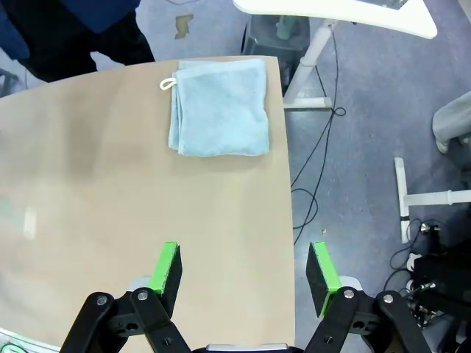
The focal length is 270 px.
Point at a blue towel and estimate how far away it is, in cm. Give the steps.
Location: (219, 119)
Endpoints: (172, 110), (263, 107)
Size in pixels = sqrt((263 - 172)^2 + (110 - 107)^2) = 91 px
Real size: about 16.6 cm
Distance from the camera = focal length * real size / size in pixels = 270 * 16.6 / 91 = 49.3 cm
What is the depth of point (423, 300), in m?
1.102
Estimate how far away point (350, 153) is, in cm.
139.3
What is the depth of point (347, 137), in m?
1.402
